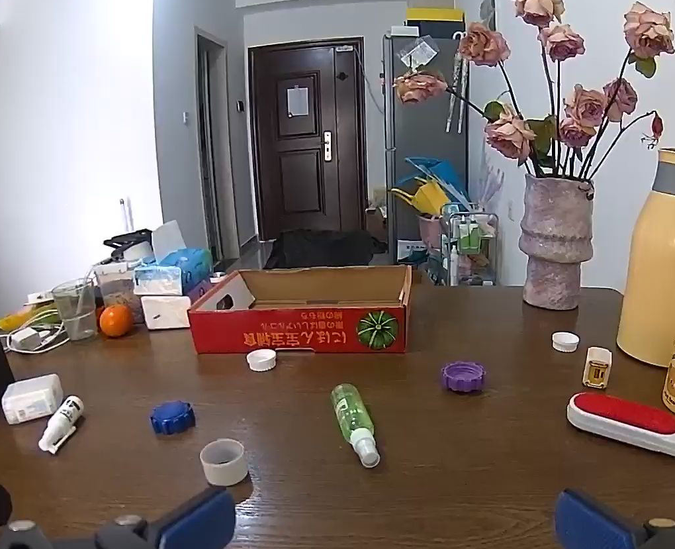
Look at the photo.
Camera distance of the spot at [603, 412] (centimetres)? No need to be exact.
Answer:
~45 centimetres
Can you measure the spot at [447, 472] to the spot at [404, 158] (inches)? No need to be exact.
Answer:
~120 inches
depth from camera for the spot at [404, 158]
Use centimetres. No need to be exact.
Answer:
~330 centimetres
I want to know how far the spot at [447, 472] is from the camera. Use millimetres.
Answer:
~428 millimetres
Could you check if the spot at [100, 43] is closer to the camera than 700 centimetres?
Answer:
Yes
